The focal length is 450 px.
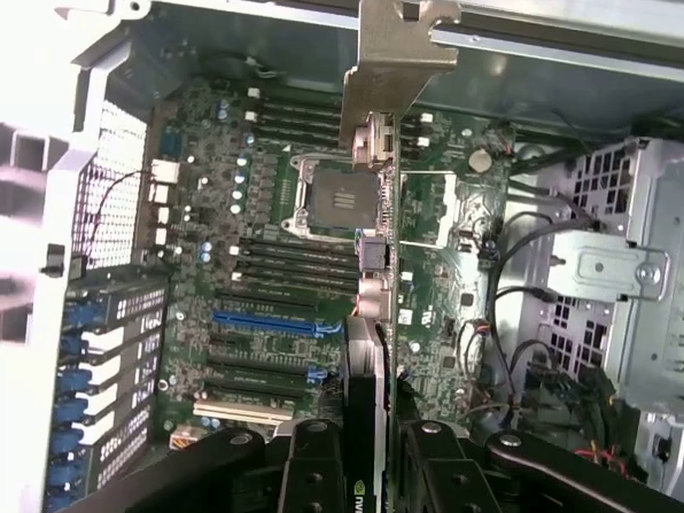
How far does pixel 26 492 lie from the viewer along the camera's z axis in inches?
9.95

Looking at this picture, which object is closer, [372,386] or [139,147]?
[372,386]

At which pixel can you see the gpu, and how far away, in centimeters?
(365, 377), 12.7 centimeters

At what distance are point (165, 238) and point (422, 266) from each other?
0.225 m

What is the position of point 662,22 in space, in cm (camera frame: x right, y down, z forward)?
(29.2, -21.3, 40.5)

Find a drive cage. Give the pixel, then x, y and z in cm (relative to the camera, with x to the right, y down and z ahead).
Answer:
(621, 273), at (20.1, 1.2, 32.2)

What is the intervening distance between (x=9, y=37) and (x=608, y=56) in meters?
0.487

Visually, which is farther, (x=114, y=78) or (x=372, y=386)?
(x=114, y=78)

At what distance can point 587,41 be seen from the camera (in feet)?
0.816

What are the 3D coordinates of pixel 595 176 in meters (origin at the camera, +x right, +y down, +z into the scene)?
(0.214, -0.068, 0.378)

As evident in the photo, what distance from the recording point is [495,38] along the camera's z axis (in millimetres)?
247

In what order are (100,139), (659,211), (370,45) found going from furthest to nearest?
(659,211) > (100,139) > (370,45)

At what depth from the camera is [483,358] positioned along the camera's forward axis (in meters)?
0.407

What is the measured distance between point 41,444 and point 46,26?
366mm

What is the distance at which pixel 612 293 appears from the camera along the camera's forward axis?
0.323m

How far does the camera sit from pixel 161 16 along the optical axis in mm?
266

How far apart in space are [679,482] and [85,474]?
394 millimetres

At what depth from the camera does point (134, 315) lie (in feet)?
1.101

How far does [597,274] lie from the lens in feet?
1.056

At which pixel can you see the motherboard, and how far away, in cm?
[265,204], 39.5 cm

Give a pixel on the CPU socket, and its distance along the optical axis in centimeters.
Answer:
(334, 193), 39.6 centimeters
